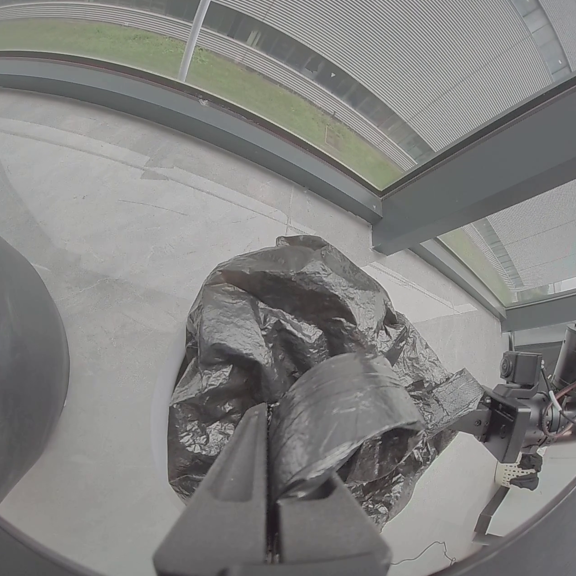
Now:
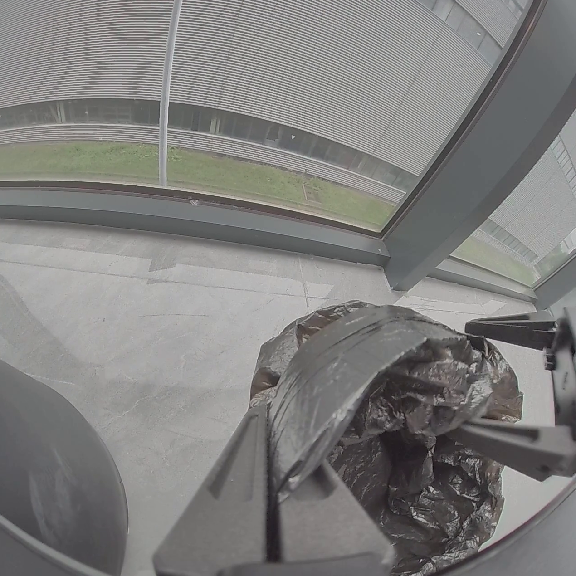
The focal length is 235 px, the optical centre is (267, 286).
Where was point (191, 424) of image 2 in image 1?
[144, 312]
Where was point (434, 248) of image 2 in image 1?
[424, 224]
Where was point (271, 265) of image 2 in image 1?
[263, 184]
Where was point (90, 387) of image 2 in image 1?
[57, 260]
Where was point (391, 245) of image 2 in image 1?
[387, 207]
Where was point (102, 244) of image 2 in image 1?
[99, 124]
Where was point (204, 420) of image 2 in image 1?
[157, 311]
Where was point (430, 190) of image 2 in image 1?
[444, 168]
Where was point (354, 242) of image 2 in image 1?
[353, 192]
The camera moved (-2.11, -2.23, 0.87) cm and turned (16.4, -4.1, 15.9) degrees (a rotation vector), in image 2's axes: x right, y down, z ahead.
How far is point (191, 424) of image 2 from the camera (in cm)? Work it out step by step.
In image 1: (144, 312)
Lens distortion: too large to triangulate
Depth by eye ≈ 29.5 cm
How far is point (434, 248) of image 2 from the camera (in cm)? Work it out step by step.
In image 1: (424, 224)
Lens distortion: too large to triangulate
Depth by eye ≈ 45.6 cm
